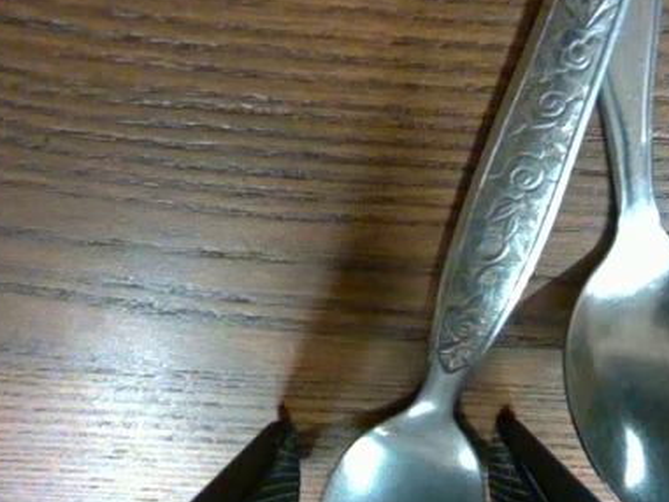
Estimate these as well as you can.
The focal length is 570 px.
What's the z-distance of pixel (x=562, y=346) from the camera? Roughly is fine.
3 inches
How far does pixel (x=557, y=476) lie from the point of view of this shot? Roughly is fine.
3 inches
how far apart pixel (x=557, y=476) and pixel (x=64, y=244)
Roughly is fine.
3 inches
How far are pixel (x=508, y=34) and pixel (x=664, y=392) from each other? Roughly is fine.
2 inches
